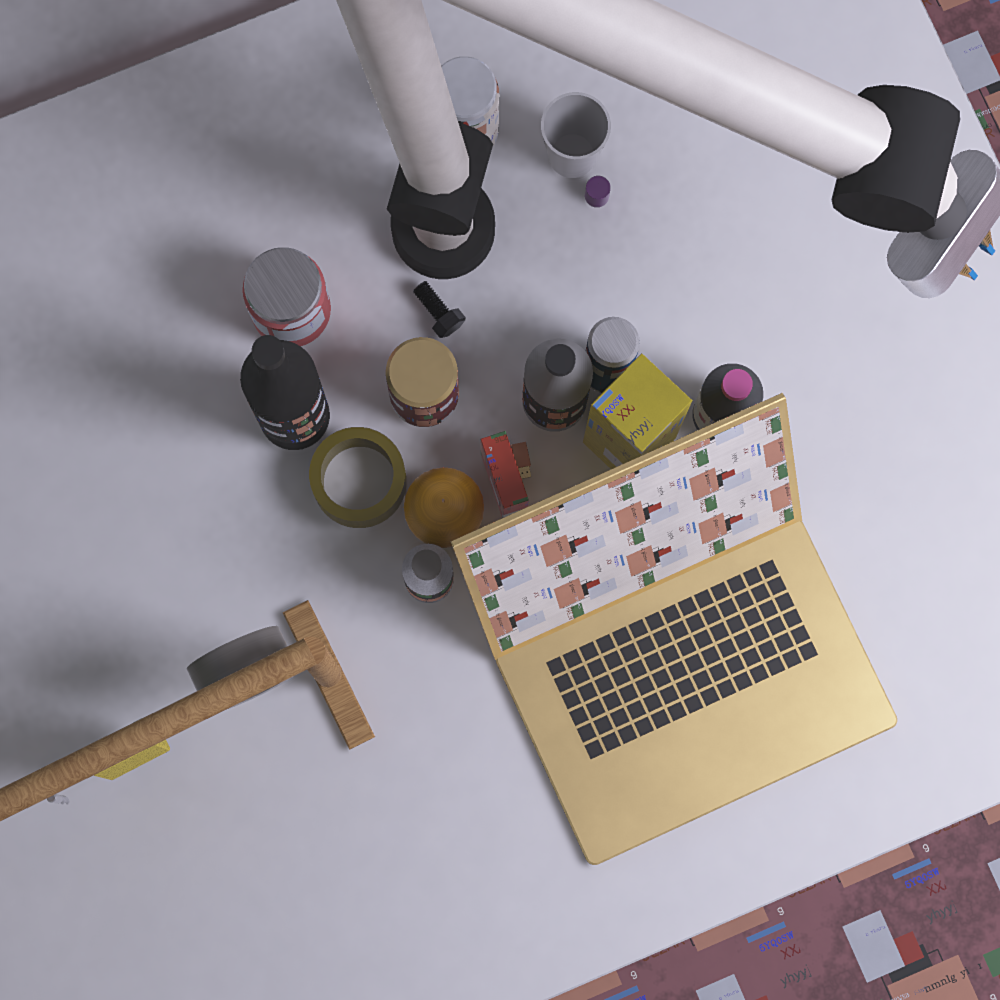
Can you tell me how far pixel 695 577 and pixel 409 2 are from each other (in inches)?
31.30

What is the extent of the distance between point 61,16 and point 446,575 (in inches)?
28.05

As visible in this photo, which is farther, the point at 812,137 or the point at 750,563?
the point at 750,563

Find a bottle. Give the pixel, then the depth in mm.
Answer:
(556,384), 2239 mm

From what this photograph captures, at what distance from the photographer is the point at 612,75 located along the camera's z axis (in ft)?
5.703

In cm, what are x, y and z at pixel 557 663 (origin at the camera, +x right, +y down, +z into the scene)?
(6.0, 17.1, 234.3)

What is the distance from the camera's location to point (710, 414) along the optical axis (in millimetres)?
2294

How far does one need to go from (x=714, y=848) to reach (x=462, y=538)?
443 mm

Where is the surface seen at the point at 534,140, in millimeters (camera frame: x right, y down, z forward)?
(38, -393, 2450)

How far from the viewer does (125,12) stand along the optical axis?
2.400 metres

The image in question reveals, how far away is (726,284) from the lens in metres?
2.425

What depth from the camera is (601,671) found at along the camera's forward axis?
2342mm

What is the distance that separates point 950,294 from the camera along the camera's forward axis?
242.5 centimetres

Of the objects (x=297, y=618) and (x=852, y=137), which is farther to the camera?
(x=297, y=618)

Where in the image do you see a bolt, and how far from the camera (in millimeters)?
(439,311), 2395 millimeters

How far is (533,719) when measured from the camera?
7.657 ft

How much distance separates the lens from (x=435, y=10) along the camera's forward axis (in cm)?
247.4

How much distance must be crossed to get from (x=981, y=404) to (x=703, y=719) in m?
0.455
